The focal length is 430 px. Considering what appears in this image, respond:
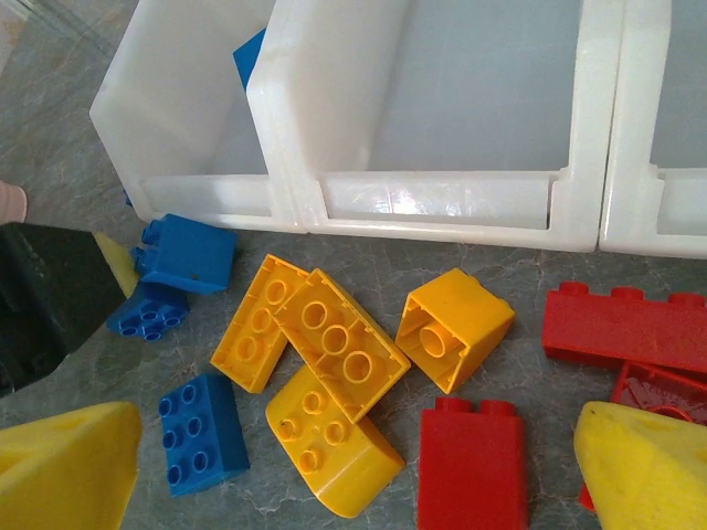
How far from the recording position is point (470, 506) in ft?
0.44

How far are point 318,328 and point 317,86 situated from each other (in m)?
0.10

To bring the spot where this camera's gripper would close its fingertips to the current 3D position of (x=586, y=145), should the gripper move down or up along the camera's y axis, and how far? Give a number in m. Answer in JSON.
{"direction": "up", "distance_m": 0.070}

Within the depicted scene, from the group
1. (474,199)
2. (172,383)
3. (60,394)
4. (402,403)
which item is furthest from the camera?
(60,394)

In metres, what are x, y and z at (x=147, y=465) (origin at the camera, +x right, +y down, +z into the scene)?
(-0.115, 0.111, 0.234)

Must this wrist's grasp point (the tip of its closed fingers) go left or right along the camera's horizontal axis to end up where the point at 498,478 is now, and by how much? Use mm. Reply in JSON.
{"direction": "right", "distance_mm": 44}

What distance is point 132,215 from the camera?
1.031ft

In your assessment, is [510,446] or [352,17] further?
[352,17]

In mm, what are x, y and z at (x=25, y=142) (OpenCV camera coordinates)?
(-335, -119, 431)

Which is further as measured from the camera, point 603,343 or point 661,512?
point 603,343

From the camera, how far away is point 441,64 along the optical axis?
0.23m

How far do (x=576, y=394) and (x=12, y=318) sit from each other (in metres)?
0.22

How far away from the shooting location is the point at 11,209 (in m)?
0.38

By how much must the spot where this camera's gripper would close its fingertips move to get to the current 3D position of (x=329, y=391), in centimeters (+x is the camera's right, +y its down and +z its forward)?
(-1.2, 1.8, 8.2)

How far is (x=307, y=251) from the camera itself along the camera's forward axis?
234mm

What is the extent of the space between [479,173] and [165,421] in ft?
0.61

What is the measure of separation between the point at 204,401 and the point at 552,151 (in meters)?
0.20

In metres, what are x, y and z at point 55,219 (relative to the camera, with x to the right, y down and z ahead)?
(-0.254, -0.035, 0.359)

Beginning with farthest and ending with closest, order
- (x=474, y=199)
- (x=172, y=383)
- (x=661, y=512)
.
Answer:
(x=172, y=383), (x=474, y=199), (x=661, y=512)

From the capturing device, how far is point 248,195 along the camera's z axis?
21.1 centimetres

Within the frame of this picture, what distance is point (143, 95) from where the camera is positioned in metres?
0.24

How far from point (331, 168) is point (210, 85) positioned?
137mm

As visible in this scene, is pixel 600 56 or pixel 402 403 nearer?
pixel 600 56

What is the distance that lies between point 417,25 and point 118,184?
0.25 m

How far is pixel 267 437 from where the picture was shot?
208 mm

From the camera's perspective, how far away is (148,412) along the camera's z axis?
245mm

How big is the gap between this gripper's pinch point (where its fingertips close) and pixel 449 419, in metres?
0.06
